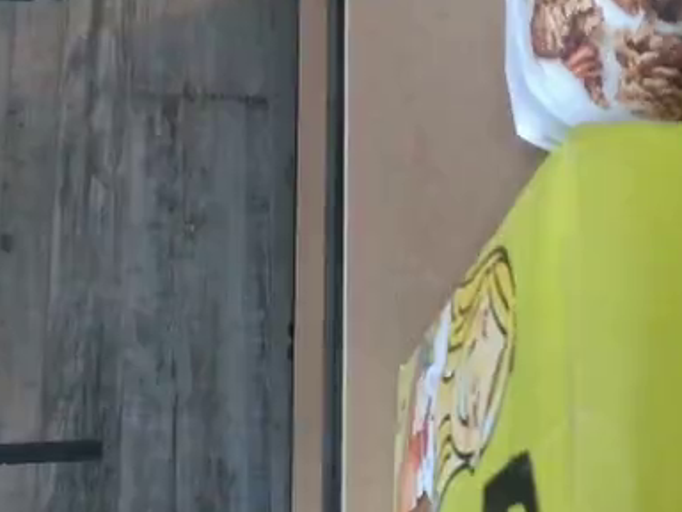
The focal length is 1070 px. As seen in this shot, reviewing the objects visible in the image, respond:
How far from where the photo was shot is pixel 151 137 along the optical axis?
1.08m

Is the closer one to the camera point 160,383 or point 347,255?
point 347,255

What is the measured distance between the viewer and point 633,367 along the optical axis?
0.12 metres

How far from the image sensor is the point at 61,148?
3.500ft

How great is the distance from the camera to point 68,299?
102.0 cm

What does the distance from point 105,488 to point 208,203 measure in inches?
11.38

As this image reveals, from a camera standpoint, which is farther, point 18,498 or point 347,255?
point 18,498

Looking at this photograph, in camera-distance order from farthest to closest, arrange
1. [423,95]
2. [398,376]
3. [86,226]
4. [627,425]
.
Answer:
[86,226] > [423,95] > [398,376] > [627,425]

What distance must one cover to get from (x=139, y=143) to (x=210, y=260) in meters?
0.14

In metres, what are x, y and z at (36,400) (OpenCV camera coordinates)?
(-0.279, 0.133, 0.988)

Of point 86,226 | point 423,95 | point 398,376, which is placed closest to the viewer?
point 398,376

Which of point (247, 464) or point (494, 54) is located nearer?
point (494, 54)

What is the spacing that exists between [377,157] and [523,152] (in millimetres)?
41

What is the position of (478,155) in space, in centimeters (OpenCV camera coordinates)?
(3.8, -2.8, 29.7)

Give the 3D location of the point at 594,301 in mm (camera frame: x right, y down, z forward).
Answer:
(29, 5, 122)

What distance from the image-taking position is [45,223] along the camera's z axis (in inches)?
41.04

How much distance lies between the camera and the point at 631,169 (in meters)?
0.13

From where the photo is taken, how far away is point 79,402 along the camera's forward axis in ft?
3.25

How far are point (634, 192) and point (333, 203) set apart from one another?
189 millimetres

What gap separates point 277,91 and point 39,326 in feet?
1.08

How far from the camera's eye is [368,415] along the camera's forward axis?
0.896ft

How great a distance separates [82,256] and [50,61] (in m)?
0.21

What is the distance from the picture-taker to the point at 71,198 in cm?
105.2
